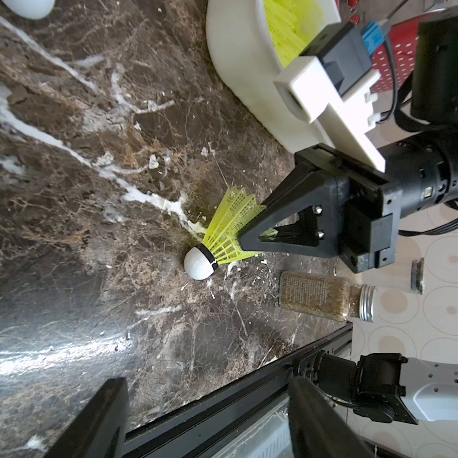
With respect to the fingers, the pinched shuttlecock located at <219, 249> is located on the right.
Along the camera's viewing axis, the pinched shuttlecock located at <219, 249> is 225 mm out.
